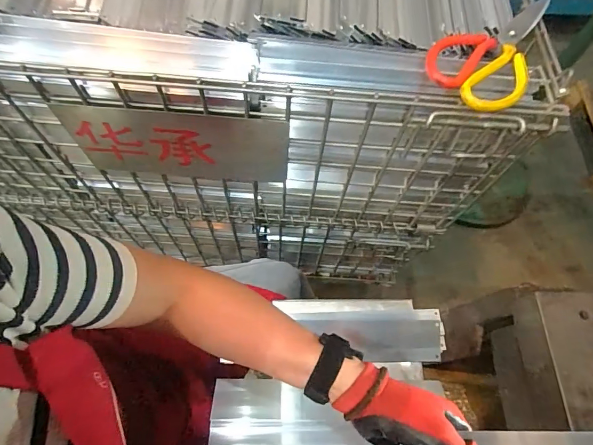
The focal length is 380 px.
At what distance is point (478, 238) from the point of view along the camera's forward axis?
1281mm

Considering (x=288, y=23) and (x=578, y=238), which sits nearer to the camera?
(x=288, y=23)

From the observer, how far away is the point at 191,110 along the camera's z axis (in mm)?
477

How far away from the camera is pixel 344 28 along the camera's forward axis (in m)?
0.482

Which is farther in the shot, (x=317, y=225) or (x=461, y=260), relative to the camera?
(x=461, y=260)

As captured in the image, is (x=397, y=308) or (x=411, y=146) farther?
(x=397, y=308)

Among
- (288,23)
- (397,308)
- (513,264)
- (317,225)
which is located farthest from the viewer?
(513,264)

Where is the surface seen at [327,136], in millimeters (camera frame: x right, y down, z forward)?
(41, -115, 509)

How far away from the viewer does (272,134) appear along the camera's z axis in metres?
0.504

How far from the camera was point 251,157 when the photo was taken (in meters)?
0.557

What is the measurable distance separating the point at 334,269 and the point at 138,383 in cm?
61.8

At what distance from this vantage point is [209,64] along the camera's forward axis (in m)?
0.466

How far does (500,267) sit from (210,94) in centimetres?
114.0

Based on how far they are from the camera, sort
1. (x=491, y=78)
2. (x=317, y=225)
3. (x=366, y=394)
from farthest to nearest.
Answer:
(x=317, y=225) → (x=491, y=78) → (x=366, y=394)

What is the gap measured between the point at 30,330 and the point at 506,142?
1.770 feet

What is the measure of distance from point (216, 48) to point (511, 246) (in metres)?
1.136

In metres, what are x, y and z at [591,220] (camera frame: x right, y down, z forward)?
(0.963, -0.006, 1.269)

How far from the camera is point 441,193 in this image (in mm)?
621

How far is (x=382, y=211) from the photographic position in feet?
2.276

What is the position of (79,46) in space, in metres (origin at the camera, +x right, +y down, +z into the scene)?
(-0.258, -0.210, 0.448)

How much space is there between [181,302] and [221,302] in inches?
1.44

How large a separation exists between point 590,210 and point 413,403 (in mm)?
1299

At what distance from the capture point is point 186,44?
46.1 cm
